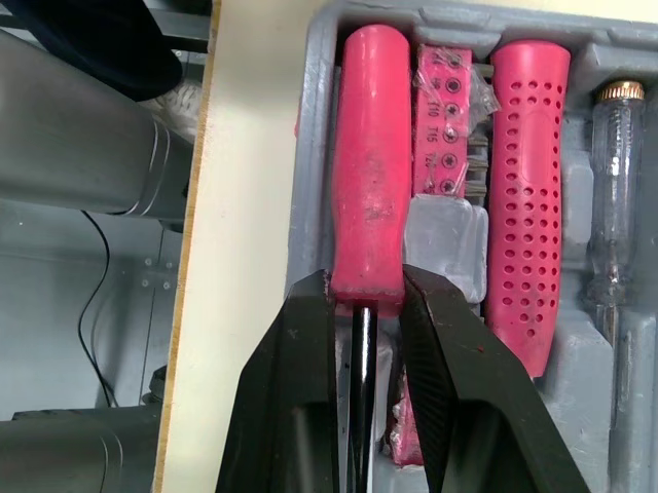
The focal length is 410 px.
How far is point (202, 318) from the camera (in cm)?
13.6
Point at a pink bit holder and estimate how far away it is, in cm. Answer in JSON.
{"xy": [444, 114], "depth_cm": 12.0}
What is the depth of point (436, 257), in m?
0.117
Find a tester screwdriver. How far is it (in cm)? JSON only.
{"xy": [615, 205], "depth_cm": 12.5}
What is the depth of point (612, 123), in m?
0.126
